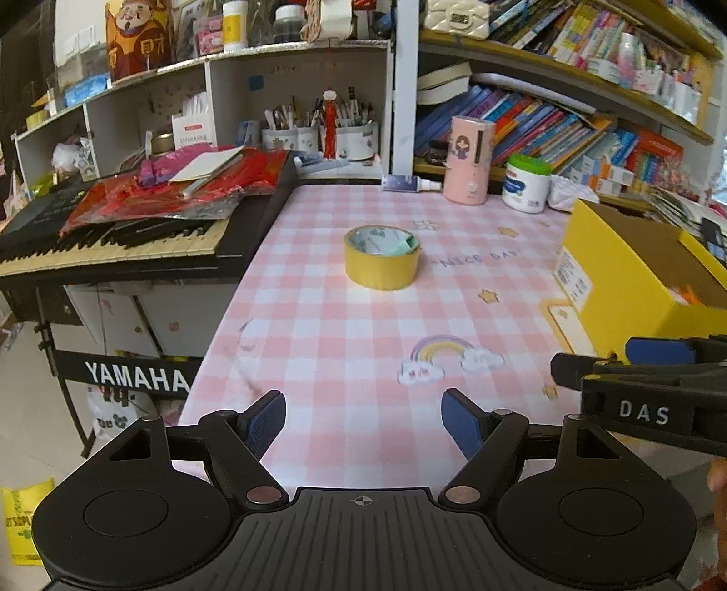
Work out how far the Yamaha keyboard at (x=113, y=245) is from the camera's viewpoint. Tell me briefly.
Around 45.5 centimeters.
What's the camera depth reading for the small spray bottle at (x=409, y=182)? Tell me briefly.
About 61.7 centimeters from the camera.
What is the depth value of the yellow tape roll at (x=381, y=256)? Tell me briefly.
Roughly 36.0 centimeters.
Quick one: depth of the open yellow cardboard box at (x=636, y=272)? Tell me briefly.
It's roughly 24.5 centimeters from the lens.
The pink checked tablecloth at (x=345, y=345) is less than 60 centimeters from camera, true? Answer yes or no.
yes
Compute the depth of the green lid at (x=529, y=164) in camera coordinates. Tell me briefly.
The camera is 54.1 centimeters from the green lid at (x=529, y=164).
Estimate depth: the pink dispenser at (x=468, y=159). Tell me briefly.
Looks like 54.2 centimeters.
